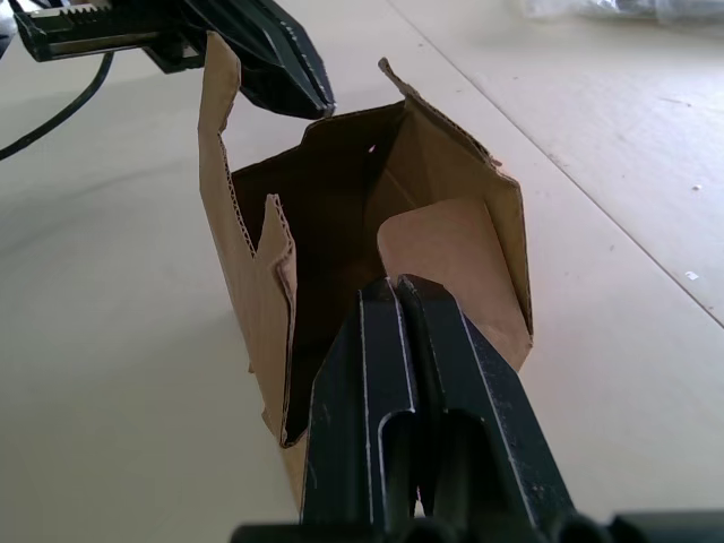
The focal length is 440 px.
The estimated depth of the point at <605, 111> from the camera is 0.290 m.
Looking at the point at <318, 422> and the point at <373, 183>, the camera sits closer to the point at <318, 422>.
The point at <688, 361> and the point at <422, 302> differ in depth, and the closer of them is the point at <422, 302>.
The point at <662, 481> is at a depth of 0.137 m.
